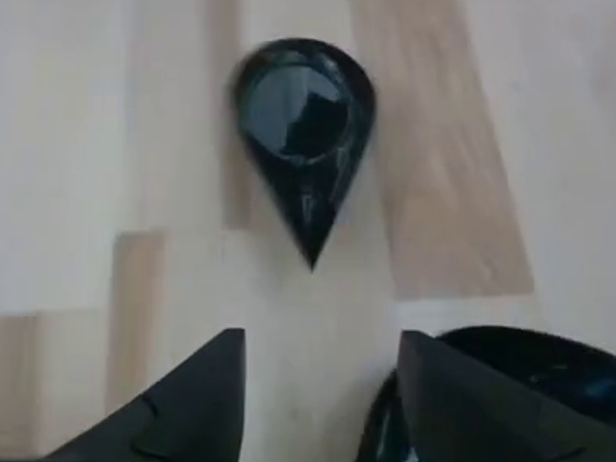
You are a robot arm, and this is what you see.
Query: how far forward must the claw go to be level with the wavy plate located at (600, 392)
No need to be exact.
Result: ~1 cm
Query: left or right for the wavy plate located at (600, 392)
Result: Right
